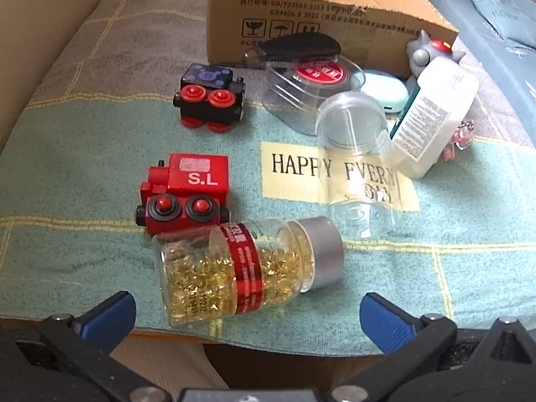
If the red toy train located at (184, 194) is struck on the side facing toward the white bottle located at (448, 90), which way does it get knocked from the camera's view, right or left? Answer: Left.
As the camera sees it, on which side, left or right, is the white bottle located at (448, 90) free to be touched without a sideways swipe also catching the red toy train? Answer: Right.
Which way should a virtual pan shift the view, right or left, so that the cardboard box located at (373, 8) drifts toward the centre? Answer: Right.
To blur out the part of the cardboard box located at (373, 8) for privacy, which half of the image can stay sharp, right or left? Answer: Left.
